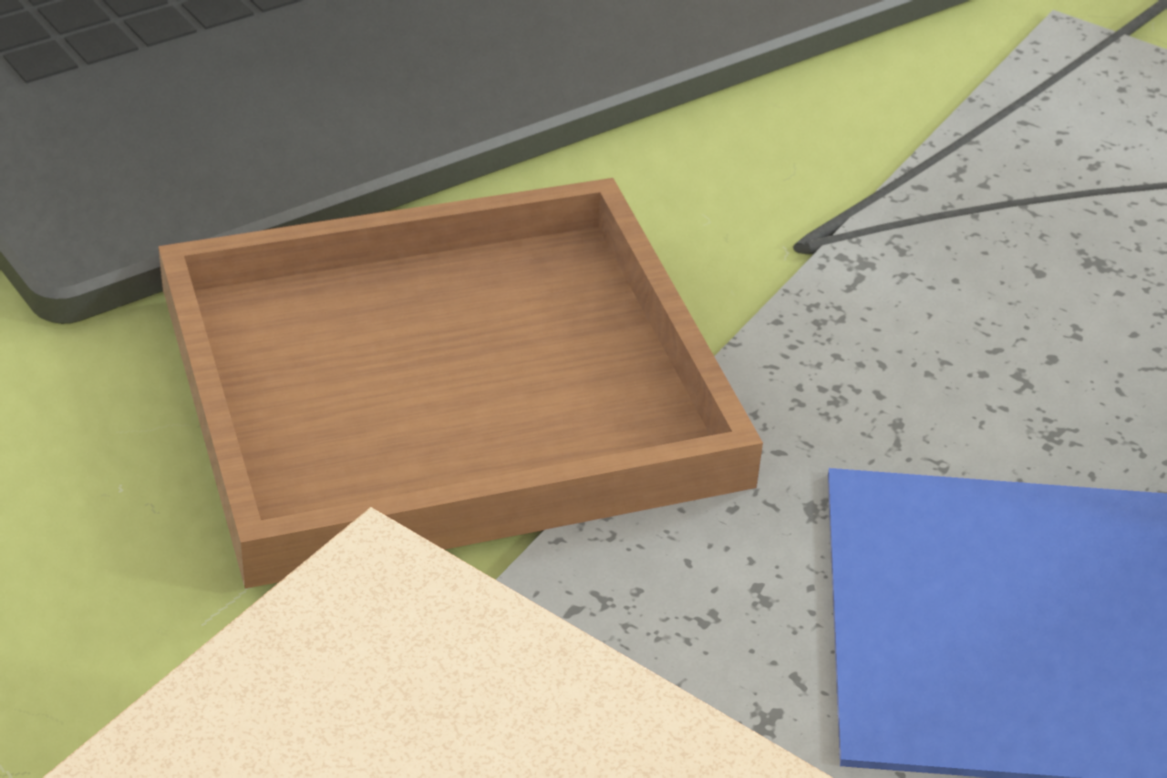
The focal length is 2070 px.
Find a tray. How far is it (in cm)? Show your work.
Location: (449, 373)
Edges: (197, 418), (694, 320)
Apparent size = sqrt((694 - 197)^2 + (418 - 320)^2) = 507 px
True size: about 12.4 cm
Depth = focal length * true size / apparent size = 2070 * 12.4 / 507 = 50.6 cm
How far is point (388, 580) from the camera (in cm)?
37.9
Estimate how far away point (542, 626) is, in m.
0.372
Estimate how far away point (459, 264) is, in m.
0.547
